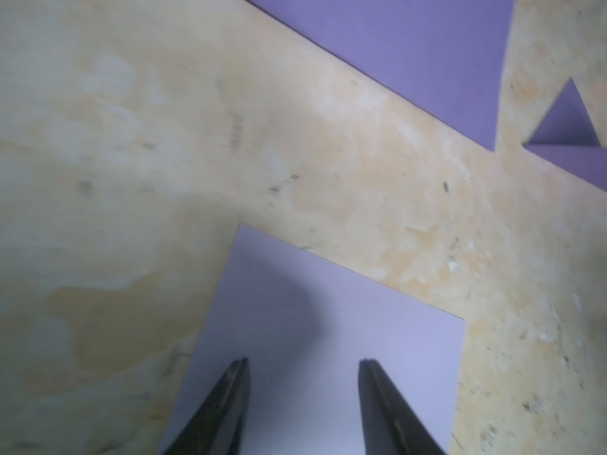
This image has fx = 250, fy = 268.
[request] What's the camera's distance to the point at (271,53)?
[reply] Close to 120 mm.
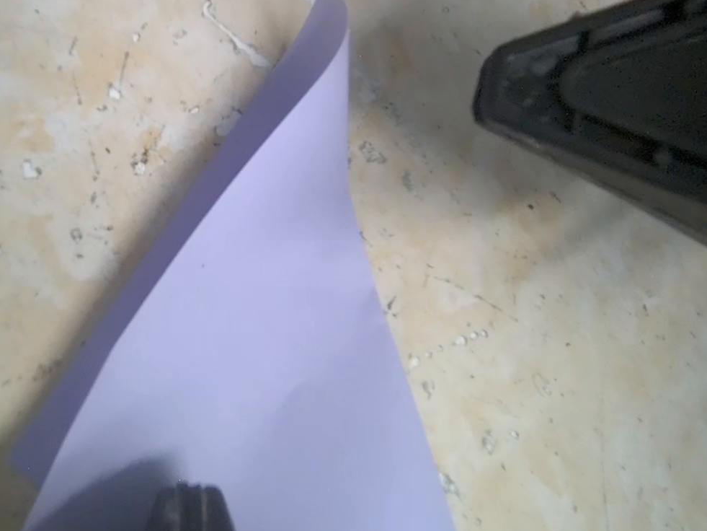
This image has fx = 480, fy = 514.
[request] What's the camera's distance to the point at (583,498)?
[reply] Close to 193 mm.
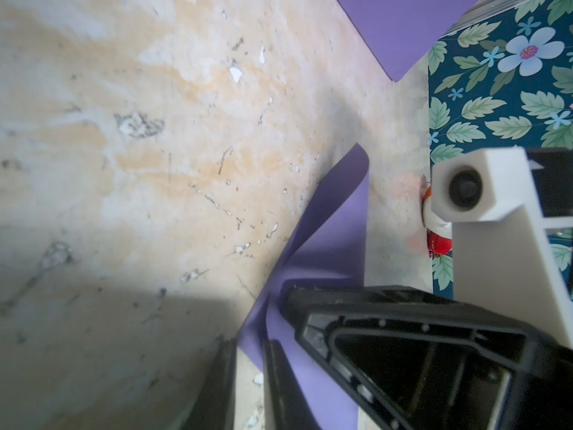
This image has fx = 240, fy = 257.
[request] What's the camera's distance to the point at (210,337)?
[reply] Close to 90 mm.
